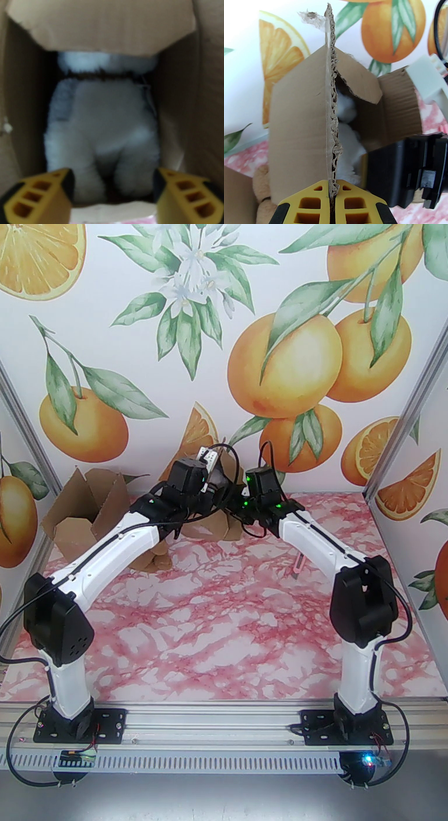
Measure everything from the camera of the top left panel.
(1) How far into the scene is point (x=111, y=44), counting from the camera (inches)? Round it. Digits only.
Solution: 3
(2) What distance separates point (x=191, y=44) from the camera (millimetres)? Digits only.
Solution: 79
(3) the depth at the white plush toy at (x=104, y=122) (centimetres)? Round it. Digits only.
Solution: 12
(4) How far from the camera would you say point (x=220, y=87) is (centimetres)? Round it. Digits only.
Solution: 6
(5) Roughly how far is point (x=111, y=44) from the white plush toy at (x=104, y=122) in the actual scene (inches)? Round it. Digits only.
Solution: 3
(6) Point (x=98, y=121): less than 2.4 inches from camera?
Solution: no
